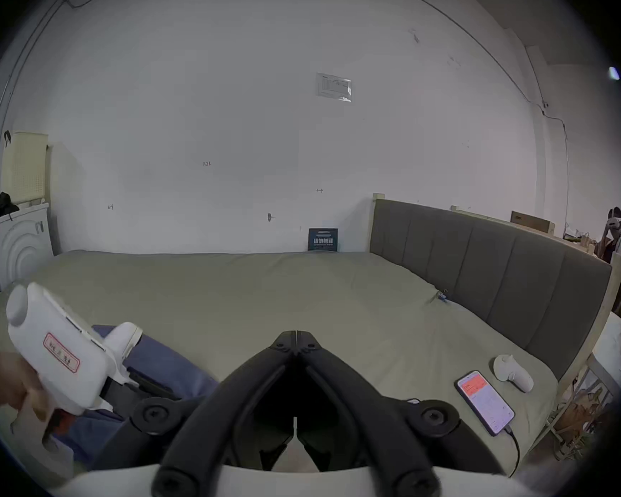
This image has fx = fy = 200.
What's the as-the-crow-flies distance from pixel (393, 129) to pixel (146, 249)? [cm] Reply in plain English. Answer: The Euclidean distance from pixel (393, 129) to pixel (146, 249) measures 166.7 cm.
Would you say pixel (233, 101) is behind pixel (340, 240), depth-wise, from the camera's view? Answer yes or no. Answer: no
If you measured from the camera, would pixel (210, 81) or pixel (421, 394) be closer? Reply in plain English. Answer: Of pixel (210, 81) and pixel (421, 394), the one in front from the camera's view is pixel (421, 394).
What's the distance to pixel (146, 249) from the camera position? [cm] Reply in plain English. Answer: The camera's distance to pixel (146, 249) comes out to 89.9 cm.
